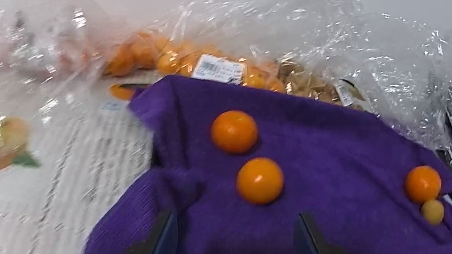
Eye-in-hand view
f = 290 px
<question>If the smaller orange located at <423, 180> were turned to face away from the small orange located at <259, 183>, which way would it face in the image, left or right?
[A] right
[B] left</question>
<answer>A</answer>
<question>With the photo rotated by one half turn, is the smaller orange located at <423, 180> to the right or left of the small orange located at <259, 183>?
[A] left
[B] right</question>
<answer>A</answer>
<question>Suppose the right side of the image were blacked out. Would the part of the purple towel located at <345, 166> be hidden?
[A] no
[B] yes</question>
<answer>B</answer>
<question>With pixel columns counted from the left edge, is the purple towel located at <345, 166>'s column minus the centre column negative or positive?
[A] positive
[B] negative</question>
<answer>A</answer>
